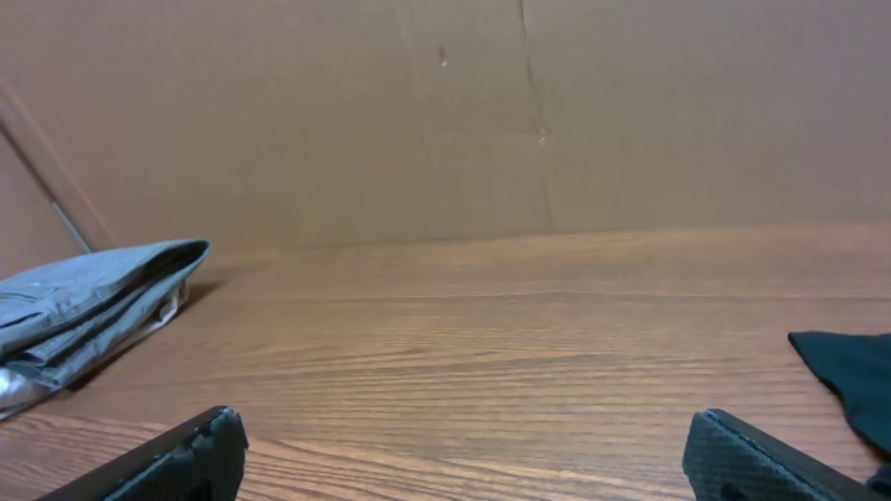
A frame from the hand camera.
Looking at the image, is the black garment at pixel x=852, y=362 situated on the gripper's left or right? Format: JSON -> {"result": "right"}
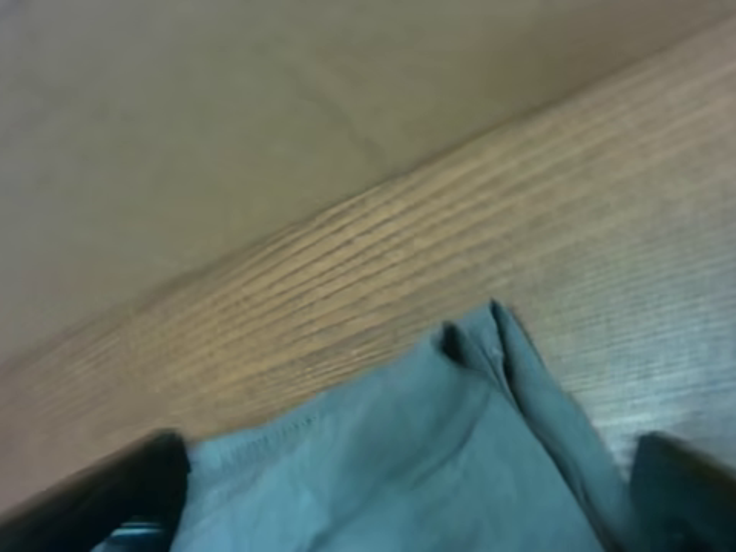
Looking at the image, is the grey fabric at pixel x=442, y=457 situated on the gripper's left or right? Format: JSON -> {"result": "right"}
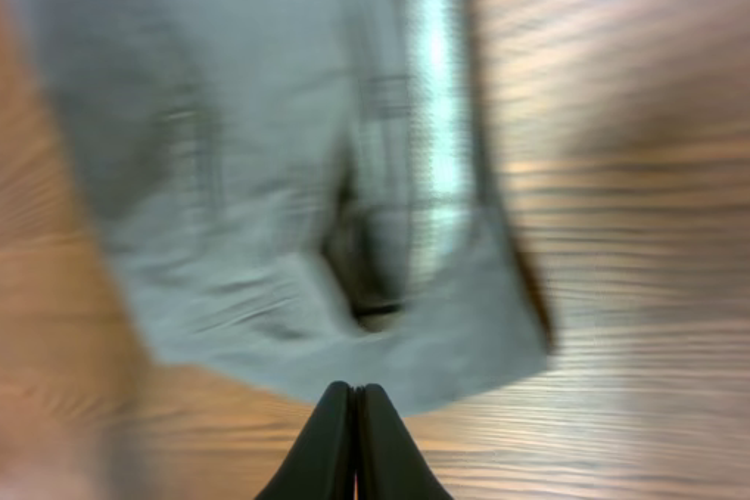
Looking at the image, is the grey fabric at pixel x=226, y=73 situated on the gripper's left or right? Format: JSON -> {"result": "left"}
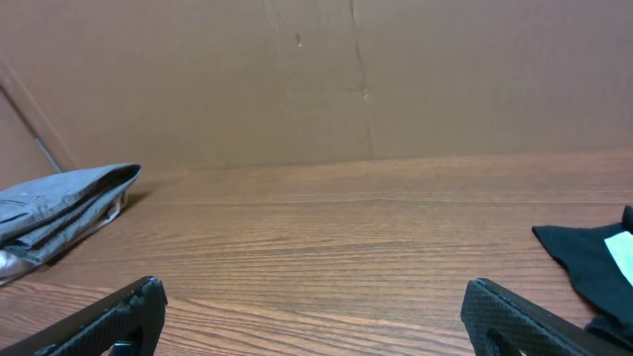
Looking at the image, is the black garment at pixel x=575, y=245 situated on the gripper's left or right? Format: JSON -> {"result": "right"}
